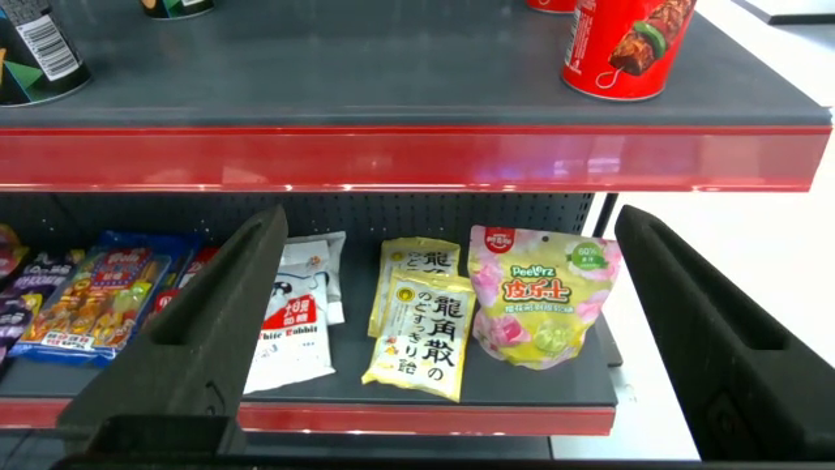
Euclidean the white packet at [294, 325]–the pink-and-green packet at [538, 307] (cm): 33.7
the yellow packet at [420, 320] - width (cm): 12.7
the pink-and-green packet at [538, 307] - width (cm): 15.6
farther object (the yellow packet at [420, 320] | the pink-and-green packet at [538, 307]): yellow packet
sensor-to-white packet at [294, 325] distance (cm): 61.2
